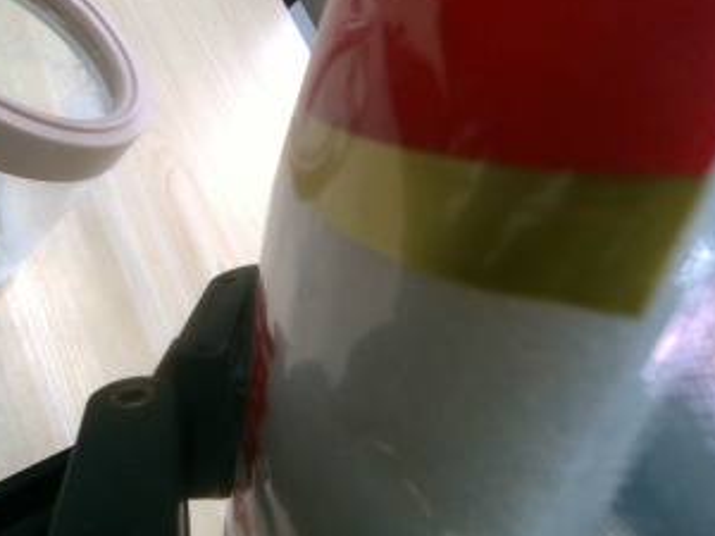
Input: How far is the surface at (127, 53) to the surface at (44, 194) (inches)?
Output: Approx. 2.2 inches.
Input: The surface at (13, 10) is how far from the camera (inches)?
Output: Approx. 5.8 inches.
Input: What is the depth value of the surface at (213, 189) (inches)?
Output: Approx. 13.0 inches.
Input: What's the length of the vector from the surface at (13, 10) to the surface at (289, 79) (inches)?
Output: Approx. 15.9 inches.
Input: Say which is nearer to the lens: the surface at (44, 194) or the surface at (289, 79).
Output: The surface at (44, 194).
